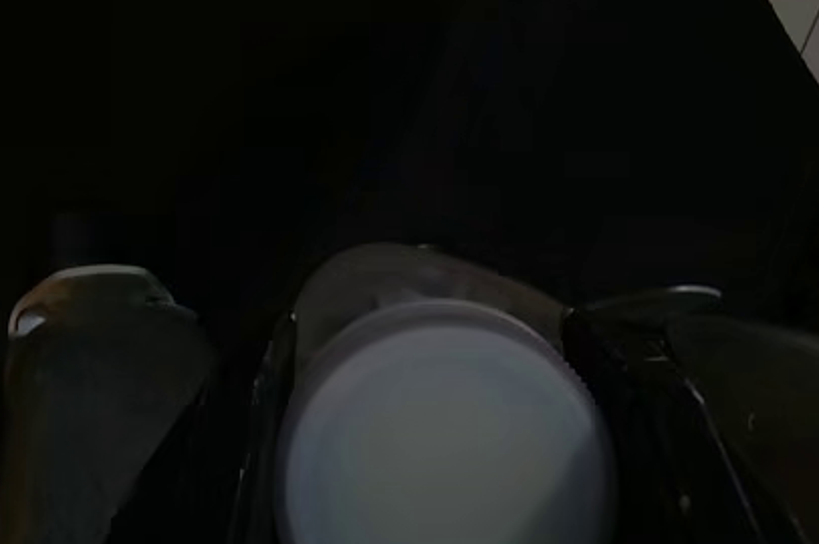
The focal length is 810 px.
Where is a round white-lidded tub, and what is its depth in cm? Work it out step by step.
Location: (446, 484)
Edge pixels: (277, 481), (614, 481)
Apparent span = 614 - 277 = 337 px
True span ~ 3.5 cm
Distance = focal length * true span / apparent span = 810 * 3.5 / 337 = 8.4 cm
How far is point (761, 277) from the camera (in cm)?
75.9
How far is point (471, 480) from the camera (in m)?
0.085
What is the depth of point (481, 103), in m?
0.617
